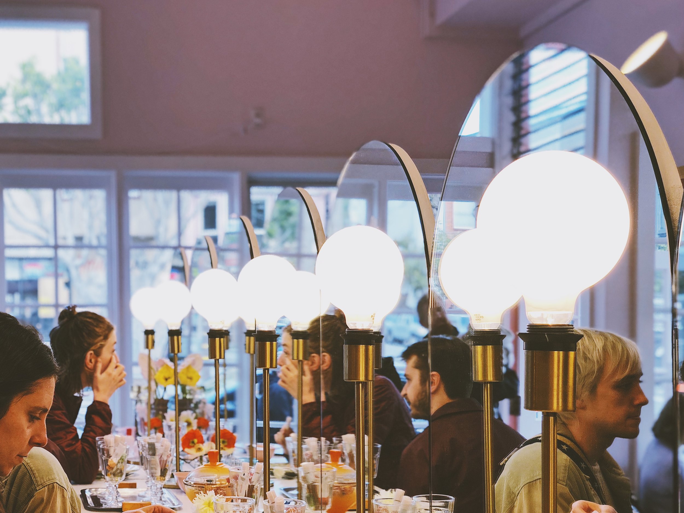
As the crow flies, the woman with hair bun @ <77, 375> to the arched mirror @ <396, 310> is 1.51 m.
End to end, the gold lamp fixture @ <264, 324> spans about 0.52 m.
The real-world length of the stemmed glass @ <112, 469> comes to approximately 0.15 m.
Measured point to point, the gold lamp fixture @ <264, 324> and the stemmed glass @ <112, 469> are 0.60 m apart.
